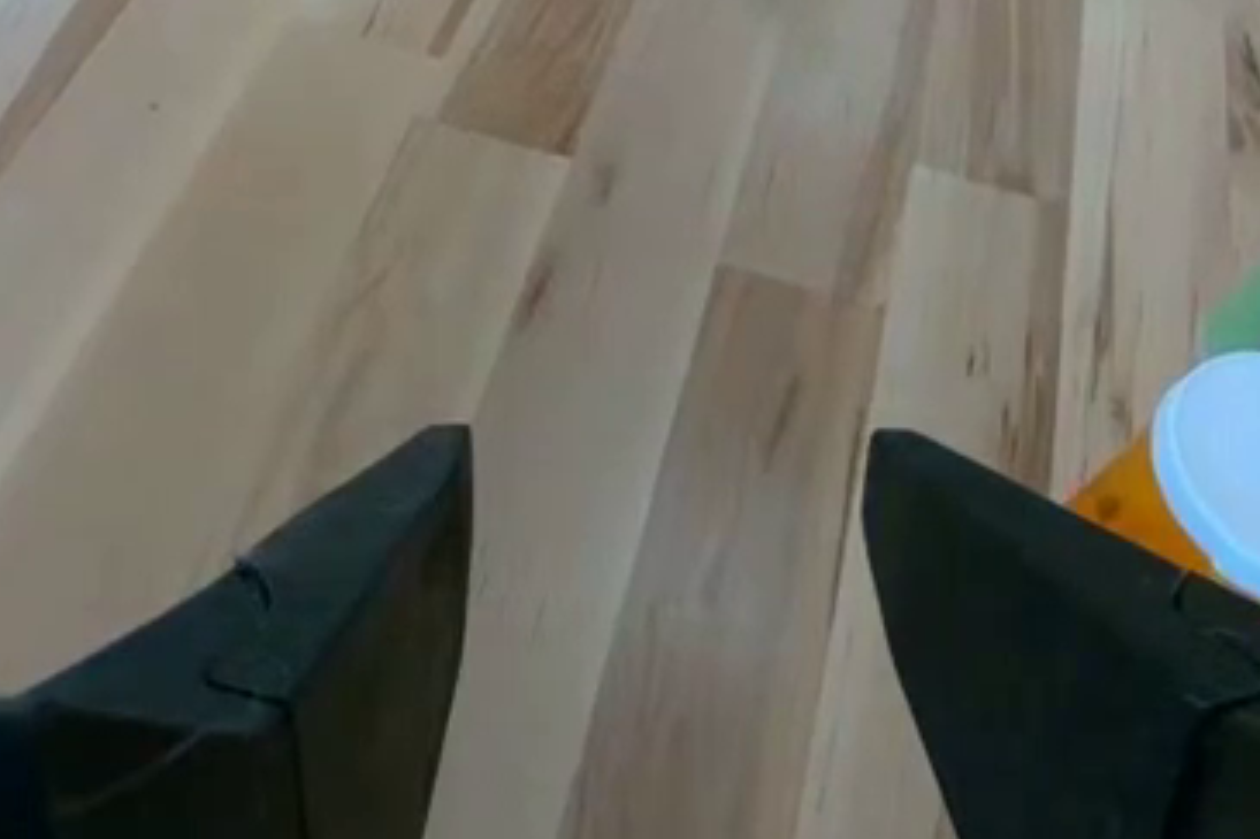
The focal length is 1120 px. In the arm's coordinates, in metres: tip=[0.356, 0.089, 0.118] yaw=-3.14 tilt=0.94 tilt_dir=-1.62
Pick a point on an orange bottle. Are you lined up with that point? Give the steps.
Orange bottle: at (1254, 488)
Where the gripper would land if lowered straight down: (594, 759)
Gap right in the image ≈ 0.107 m
Gap up in the image ≈ 0.032 m
Image right, in the arm's axes = (cos(yaw), sin(yaw)) = (cos(-3.14), sin(-3.14)) = (-1.000, -0.002)
Image up, in the arm's axes = (-sin(yaw), cos(yaw)) = (0.002, -1.000)
Move = gap right × image right + gap up × image up = 0.107 × (-1.000, -0.002) + 0.032 × (0.002, -1.000) = (-0.107, -0.032) m
Goal = tip + move = (0.356, 0.089) + (-0.107, -0.032) = (0.249, 0.057) m
Distance to move = √((-0.107)² + (-0.032)²) = 0.112 m
Lined up (within 0.02 m)? 0.112 ≥ 0.02, so no
